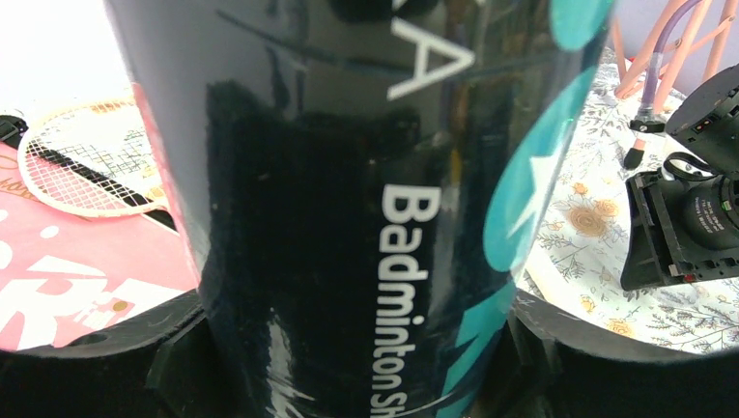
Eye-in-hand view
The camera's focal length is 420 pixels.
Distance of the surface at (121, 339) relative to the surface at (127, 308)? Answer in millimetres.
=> Around 339 mm, point to point.
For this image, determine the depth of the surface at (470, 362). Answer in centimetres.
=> Depth: 8.2 cm.
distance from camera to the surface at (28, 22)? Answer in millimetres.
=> 524 mm, roughly.
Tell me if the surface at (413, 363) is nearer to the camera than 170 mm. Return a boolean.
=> true
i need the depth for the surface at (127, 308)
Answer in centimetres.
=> I'd estimate 36.0 cm.
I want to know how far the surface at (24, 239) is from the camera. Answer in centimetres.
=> I'd say 40.7 cm.
